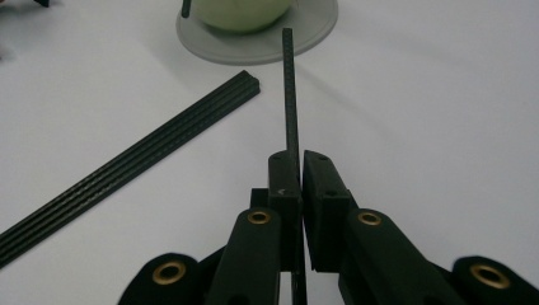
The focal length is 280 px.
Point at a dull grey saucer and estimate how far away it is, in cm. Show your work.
Position in the image: (223, 47)
Opposite edges: (182, 42), (333, 26)
Size in the image = √((333 - 182)² + (42 - 26)²) = 152 px
True size ≈ 14.0 cm
Depth = focal length × true size / size in the image = 280 × 14.0 / 152 = 25.8 cm
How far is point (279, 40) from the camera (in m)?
0.243
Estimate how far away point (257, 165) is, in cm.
18.1
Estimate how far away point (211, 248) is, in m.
0.154
